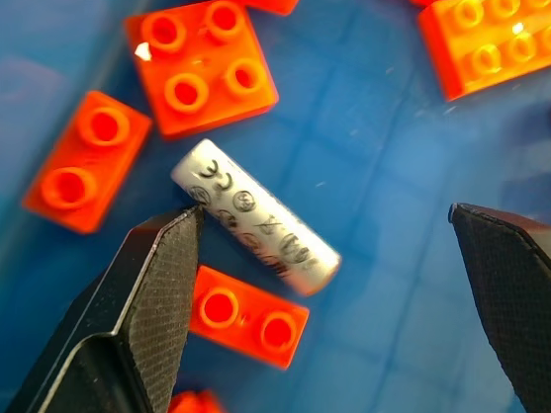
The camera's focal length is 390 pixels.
The surface at (312, 252) sits 105 mm from the camera.
The camera is separated from the surface at (423, 109) by 138 mm.
The range from the camera to the surface at (241, 393) is 110 mm.
Straight-line distance, the surface at (506, 371) to the surface at (118, 272): 77 mm.
Between the surface at (505, 16) and the surface at (118, 272), the one lying at greater depth is the surface at (505, 16).
The camera is separated from the surface at (506, 371) by 79 mm.
The surface at (531, 93) has a depth from the camera of 153 mm.
In the real scene, the surface at (531, 93) and the surface at (505, 16) are separated by 35 mm, point to point.
